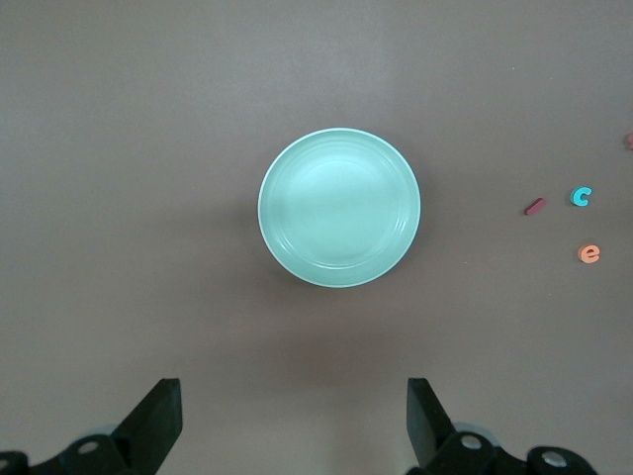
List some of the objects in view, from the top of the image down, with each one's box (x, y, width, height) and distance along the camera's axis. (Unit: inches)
1. turquoise plate: [258, 129, 163, 158]; 19.2 in
2. blue letter c: [571, 186, 21, 21]; 19.3 in

